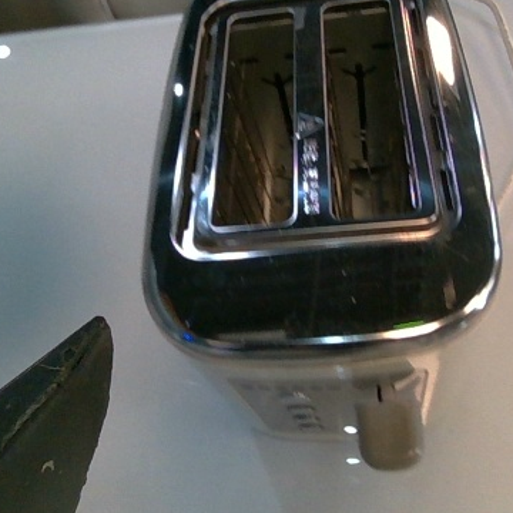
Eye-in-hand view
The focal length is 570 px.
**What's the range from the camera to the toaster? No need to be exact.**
around 229 millimetres

